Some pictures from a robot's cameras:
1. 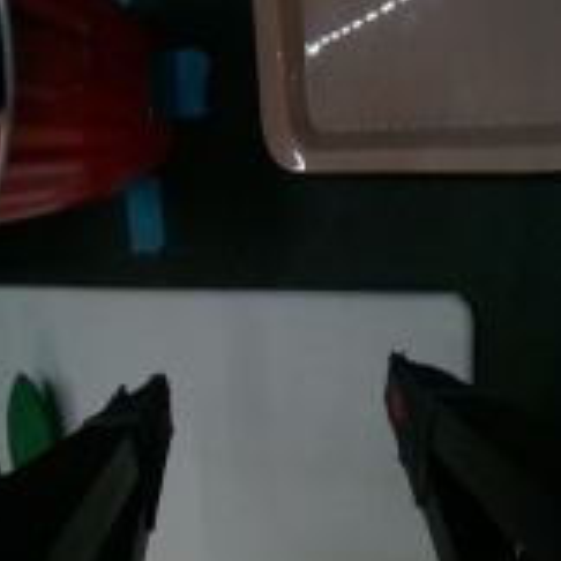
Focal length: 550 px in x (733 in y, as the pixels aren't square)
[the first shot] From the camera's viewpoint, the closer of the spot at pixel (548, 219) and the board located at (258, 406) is the spot at pixel (548, 219).
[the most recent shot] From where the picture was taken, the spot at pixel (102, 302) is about 304 mm away.
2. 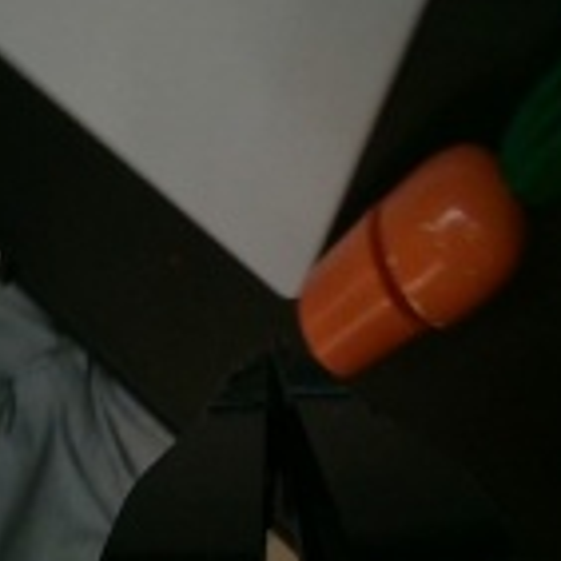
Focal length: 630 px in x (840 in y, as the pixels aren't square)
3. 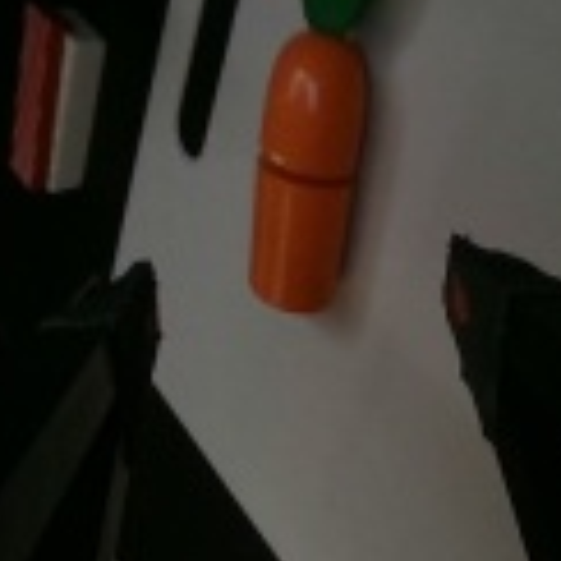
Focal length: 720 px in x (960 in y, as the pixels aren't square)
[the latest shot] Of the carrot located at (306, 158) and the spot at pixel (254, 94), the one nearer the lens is the carrot located at (306, 158).
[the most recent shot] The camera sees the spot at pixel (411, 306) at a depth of 276 mm.
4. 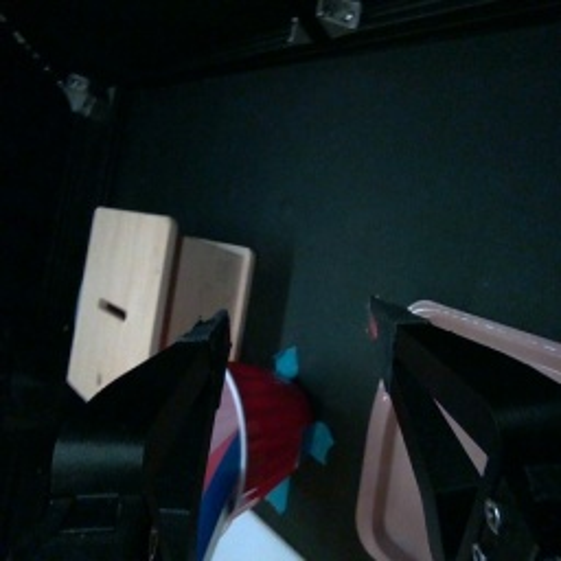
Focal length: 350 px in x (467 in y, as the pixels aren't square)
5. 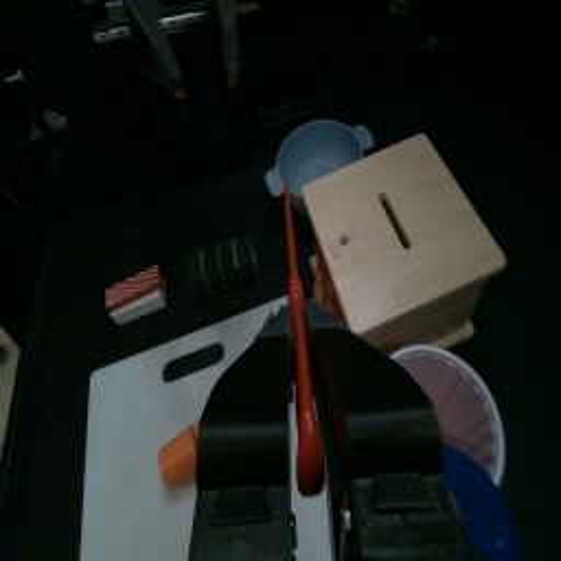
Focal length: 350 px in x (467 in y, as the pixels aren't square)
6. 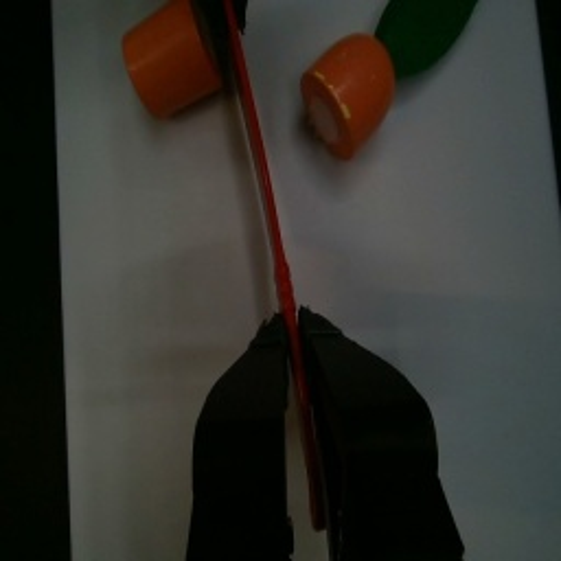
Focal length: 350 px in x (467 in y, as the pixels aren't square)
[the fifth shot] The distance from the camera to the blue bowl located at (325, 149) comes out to 516 mm.
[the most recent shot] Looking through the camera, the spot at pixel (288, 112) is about 192 mm away.
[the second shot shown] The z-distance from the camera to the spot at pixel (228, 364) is 296 mm.
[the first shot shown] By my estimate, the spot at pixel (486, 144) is 200 mm from the camera.
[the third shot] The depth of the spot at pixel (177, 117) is 357 mm.
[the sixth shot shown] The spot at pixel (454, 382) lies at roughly 168 mm from the camera.
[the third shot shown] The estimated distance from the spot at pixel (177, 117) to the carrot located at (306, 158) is 121 mm.
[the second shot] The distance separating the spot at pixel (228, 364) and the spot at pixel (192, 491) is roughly 212 mm.
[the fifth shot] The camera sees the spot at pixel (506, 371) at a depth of 376 mm.
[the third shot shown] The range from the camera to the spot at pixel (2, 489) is 78 mm.
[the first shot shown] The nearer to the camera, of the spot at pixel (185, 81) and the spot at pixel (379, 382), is the spot at pixel (379, 382).
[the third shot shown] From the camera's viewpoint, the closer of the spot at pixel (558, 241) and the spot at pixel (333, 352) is the spot at pixel (558, 241).
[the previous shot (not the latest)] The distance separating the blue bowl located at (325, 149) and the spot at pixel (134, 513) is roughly 431 mm.
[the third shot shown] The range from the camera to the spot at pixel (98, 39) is 390 mm.
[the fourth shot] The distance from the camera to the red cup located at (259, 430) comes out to 234 mm.
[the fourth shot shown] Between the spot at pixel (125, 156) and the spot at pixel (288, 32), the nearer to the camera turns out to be the spot at pixel (288, 32).
